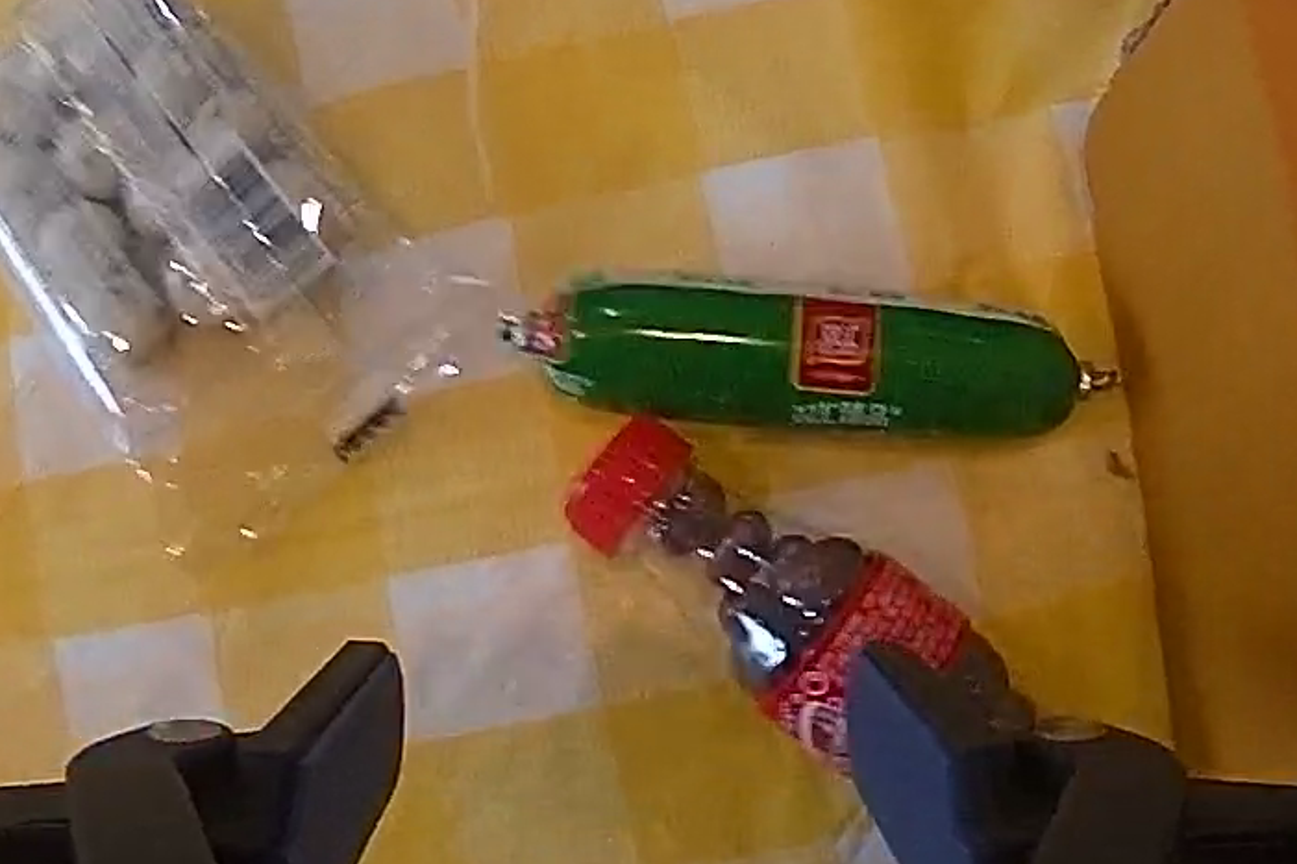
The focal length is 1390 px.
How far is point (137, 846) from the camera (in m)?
0.083
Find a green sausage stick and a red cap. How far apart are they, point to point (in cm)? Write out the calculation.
Green sausage stick: at (681, 350), depth ≈ 19.6 cm
Red cap: at (639, 457), depth ≈ 20.0 cm
Difference in the image plane ≈ 1.7 cm
Depth difference = 20.0 - 19.6 = 0.4 cm
Total distance = sqrt(difference in the image plane^2 + depth difference^2) = sqrt(1.7^2 + 0.4^2) = 1.7 cm
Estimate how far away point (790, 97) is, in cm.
22.1
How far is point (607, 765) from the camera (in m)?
0.205
